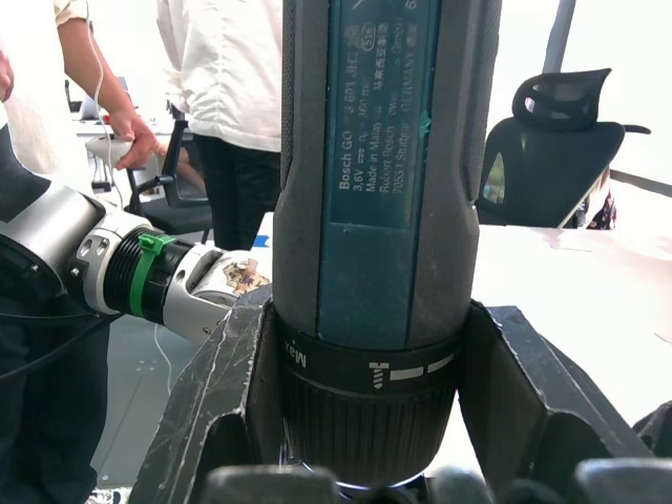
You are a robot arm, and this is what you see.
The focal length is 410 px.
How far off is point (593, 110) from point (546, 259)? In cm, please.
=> About 77.7cm.
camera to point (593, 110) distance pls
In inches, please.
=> About 43.6in.
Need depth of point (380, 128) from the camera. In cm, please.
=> About 6.2cm.
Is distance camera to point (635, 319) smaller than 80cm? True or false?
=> True.
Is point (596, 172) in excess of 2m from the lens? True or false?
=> False.
